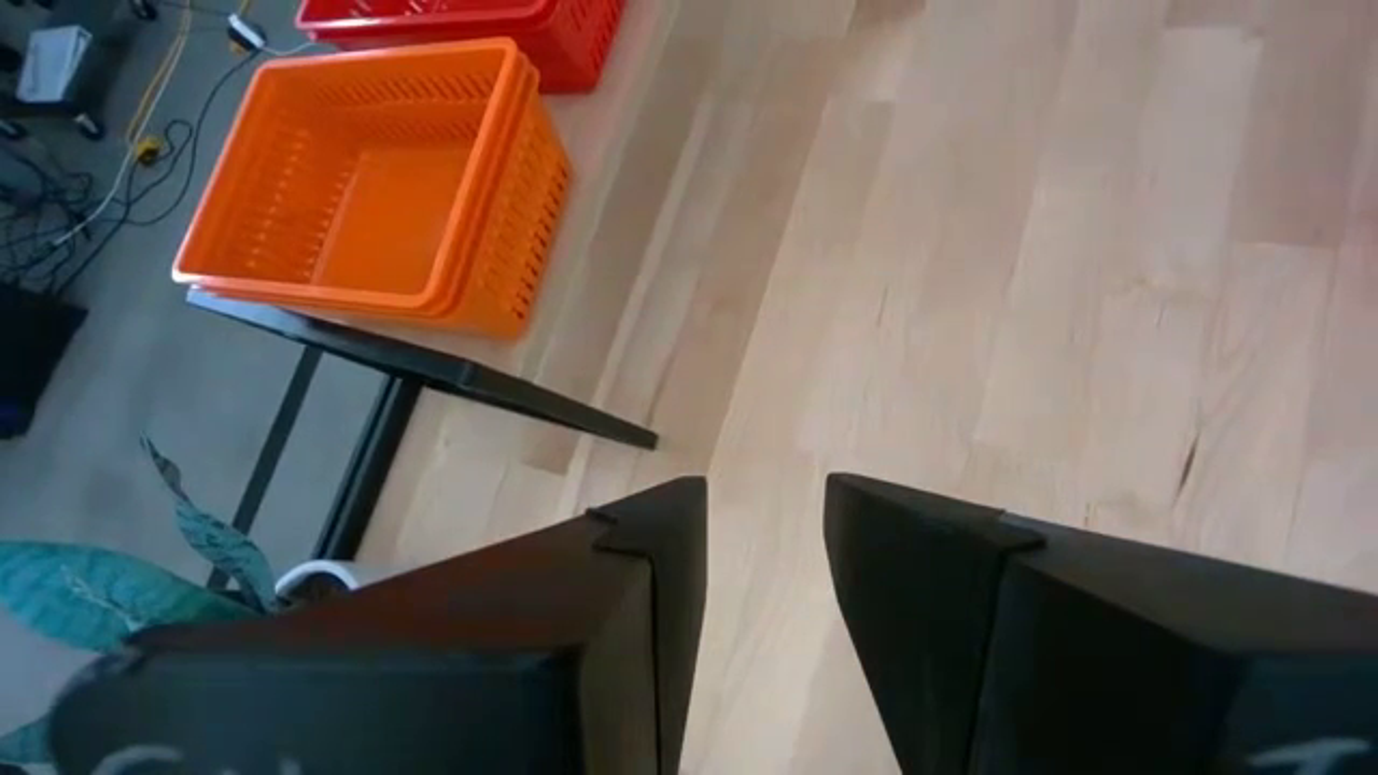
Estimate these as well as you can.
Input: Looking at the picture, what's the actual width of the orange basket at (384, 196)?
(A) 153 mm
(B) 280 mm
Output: (A) 153 mm
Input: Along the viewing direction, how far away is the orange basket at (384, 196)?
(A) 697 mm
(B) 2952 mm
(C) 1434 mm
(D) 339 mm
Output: (D) 339 mm
